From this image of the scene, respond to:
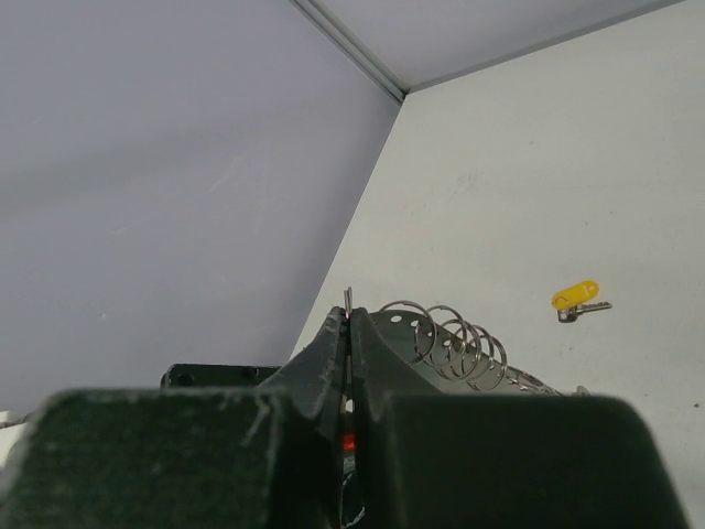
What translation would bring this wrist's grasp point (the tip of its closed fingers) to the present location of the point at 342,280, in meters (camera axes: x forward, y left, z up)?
(0.633, 0.021, -0.006)

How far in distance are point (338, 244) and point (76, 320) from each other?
489 mm

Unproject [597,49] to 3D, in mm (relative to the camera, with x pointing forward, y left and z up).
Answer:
(577, -331, 297)

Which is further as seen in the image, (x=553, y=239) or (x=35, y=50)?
(x=35, y=50)

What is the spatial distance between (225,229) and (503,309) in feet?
1.632

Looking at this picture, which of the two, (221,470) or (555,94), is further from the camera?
(555,94)

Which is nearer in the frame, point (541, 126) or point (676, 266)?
point (676, 266)

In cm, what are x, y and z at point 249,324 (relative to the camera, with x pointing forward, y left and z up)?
(81.3, 19.9, -10.8)

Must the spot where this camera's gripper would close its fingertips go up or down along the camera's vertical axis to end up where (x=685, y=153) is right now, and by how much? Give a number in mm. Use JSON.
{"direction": "up", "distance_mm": 133}

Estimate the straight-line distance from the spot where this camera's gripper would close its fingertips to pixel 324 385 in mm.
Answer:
68

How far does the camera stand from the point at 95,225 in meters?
0.647

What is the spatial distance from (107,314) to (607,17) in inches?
33.70

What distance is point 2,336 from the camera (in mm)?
593

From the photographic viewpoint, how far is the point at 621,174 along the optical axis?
0.472 m

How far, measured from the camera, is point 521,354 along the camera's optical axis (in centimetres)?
46.8

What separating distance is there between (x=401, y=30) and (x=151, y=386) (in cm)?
77.0

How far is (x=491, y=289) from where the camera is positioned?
0.534 metres

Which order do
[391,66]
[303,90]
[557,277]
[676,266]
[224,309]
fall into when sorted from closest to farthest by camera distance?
[676,266], [557,277], [224,309], [303,90], [391,66]

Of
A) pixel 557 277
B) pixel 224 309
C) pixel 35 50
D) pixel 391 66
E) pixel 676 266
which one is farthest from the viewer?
pixel 391 66

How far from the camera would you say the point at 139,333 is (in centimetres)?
69.9

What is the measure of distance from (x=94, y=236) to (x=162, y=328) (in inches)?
7.19

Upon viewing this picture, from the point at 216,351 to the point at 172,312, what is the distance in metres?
0.109

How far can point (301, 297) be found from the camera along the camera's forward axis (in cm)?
87.3

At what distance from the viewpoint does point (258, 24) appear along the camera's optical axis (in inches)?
30.13

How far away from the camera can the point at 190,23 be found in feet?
2.292

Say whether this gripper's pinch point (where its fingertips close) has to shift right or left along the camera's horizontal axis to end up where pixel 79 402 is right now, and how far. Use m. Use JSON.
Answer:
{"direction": "left", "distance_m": 0.020}

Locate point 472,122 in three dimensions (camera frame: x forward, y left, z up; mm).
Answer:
(707, -195, 239)
